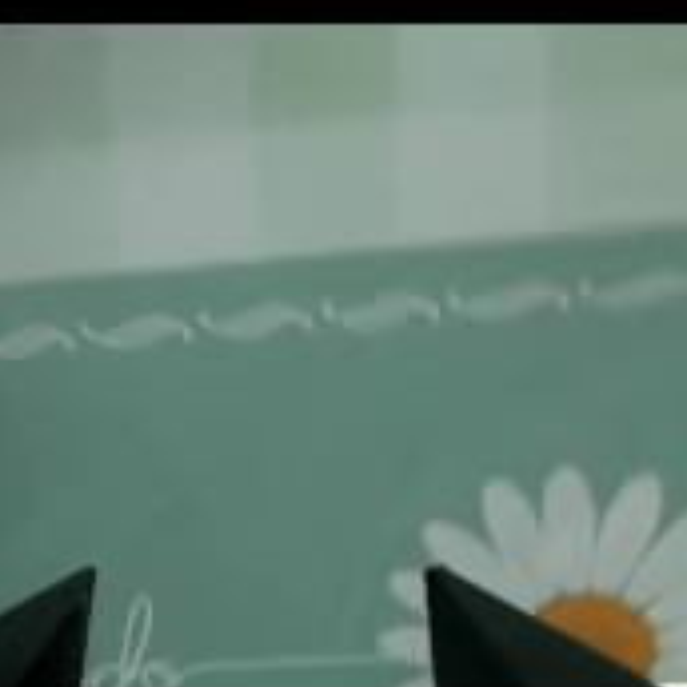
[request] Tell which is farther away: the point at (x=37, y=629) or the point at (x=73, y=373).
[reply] the point at (x=73, y=373)
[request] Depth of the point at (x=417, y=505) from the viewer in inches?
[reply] 10.9 inches
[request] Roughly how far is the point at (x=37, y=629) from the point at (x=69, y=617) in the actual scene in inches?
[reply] 0.6 inches
